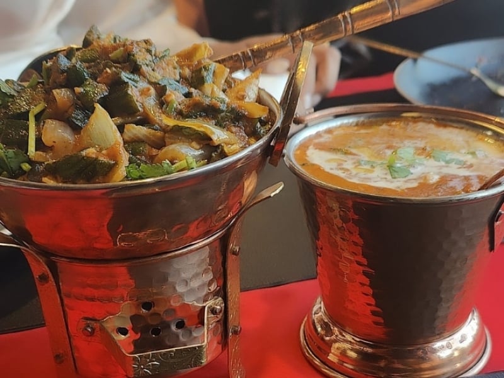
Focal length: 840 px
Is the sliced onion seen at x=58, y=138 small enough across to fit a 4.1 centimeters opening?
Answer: yes
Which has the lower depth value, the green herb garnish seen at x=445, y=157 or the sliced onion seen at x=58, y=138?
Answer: the sliced onion
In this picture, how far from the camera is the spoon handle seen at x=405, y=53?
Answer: 82.1 centimeters
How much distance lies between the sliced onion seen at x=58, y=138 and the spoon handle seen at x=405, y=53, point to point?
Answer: 52.4 centimeters
